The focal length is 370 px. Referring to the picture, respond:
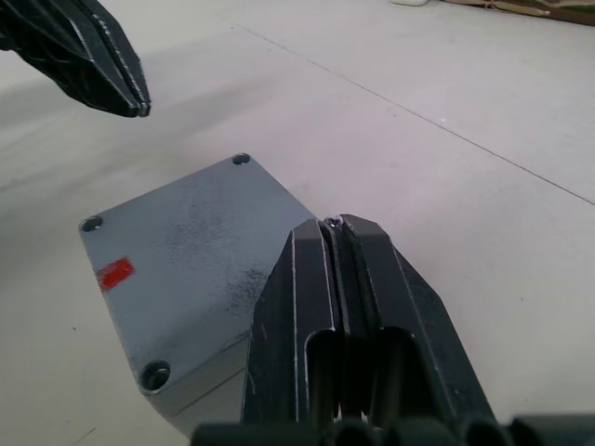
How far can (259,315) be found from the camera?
7.1 centimetres

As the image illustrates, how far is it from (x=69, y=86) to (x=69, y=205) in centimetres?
10.3

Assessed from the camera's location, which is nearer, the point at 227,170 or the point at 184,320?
the point at 184,320

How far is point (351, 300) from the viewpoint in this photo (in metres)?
0.07

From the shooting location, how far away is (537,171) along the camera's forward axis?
0.21 m

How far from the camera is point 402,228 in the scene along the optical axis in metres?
0.18

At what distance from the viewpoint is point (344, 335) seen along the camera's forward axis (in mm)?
60

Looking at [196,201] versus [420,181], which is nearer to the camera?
[196,201]

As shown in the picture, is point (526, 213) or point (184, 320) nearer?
point (184, 320)

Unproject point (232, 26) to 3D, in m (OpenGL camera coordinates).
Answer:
(-0.076, 0.224, -0.416)

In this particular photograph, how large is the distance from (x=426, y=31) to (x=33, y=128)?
1.229 ft

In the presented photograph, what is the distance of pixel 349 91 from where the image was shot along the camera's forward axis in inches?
11.42

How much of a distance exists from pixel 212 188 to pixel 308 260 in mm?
73

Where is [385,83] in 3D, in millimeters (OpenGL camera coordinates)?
(71, 113, -298)

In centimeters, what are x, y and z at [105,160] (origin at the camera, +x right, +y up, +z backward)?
(-12.5, 3.9, -23.4)

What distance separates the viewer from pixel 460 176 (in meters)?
0.21

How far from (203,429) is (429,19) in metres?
0.47

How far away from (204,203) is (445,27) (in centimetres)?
37.9

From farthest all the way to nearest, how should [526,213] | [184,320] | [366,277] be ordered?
[526,213] → [184,320] → [366,277]

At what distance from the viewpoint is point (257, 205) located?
0.13m

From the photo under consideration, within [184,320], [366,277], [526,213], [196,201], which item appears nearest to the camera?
[366,277]

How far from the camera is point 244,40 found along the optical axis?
383 mm

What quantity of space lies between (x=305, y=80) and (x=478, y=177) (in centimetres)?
16.9
